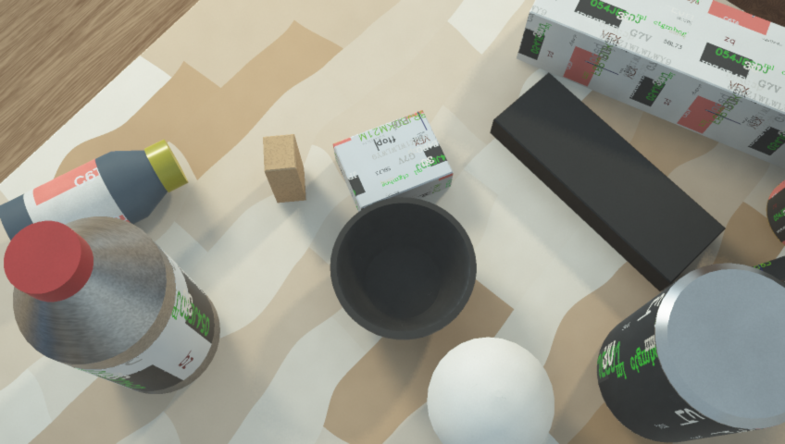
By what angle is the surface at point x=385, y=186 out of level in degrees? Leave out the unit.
0
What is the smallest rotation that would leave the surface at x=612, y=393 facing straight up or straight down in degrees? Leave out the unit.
90
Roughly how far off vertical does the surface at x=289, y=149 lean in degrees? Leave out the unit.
88
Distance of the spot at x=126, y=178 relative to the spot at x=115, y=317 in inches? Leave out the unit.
5
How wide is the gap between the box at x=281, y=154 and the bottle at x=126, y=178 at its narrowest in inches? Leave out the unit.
2
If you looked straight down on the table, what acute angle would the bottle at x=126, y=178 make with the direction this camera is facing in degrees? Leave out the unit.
61
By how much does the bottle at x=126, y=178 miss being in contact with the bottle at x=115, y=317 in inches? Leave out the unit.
1
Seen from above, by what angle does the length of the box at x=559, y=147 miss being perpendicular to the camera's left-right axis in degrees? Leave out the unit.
42
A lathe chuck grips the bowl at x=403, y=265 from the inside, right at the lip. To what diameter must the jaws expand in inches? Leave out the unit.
3
